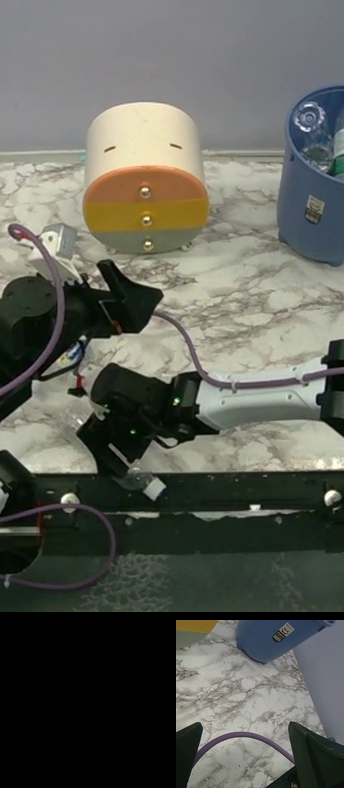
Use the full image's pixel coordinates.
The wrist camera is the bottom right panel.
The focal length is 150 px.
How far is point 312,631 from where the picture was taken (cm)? The depth is 44.1 cm.
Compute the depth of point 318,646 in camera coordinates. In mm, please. 776 mm from the camera.
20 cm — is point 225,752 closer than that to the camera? No
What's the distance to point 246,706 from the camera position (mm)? Somewhere near 503 mm.
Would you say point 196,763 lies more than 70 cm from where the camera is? No
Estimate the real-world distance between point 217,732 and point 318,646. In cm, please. roughly 65.8 cm
